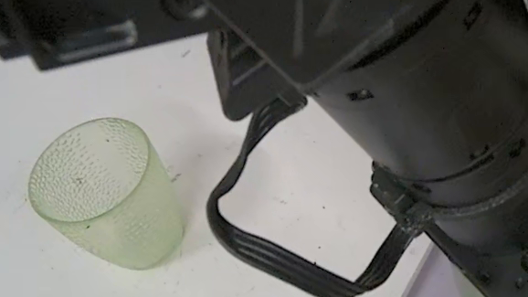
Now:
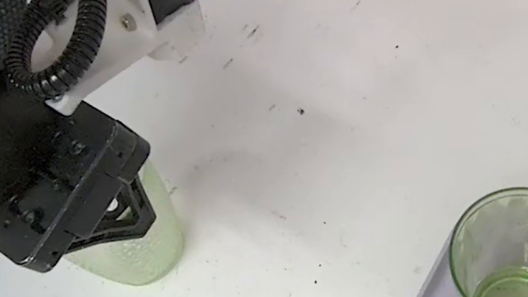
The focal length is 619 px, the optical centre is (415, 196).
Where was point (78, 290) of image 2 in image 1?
[83, 270]
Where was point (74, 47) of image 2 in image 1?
moved
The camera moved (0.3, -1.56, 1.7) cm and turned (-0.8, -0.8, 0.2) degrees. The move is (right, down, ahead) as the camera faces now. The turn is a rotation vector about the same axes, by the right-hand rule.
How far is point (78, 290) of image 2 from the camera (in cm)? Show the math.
Match in image 1: (83, 270)
Lens distortion: small, but non-square pixels can throw off triangulation
Estimated depth ≈ 41.0 cm
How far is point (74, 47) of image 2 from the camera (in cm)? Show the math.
Match in image 1: it moved, so can't triangulate
Estimated depth ≈ 23.7 cm
